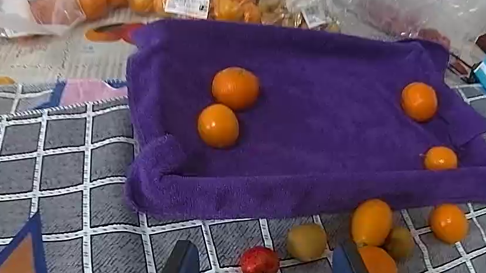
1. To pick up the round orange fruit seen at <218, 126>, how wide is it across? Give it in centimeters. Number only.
3.1
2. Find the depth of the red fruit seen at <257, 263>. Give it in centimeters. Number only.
21.6
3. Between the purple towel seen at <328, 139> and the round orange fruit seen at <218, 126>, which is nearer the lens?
round orange fruit
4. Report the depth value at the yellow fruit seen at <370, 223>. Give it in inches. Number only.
9.7
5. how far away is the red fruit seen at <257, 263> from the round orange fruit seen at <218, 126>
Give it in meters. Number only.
0.107
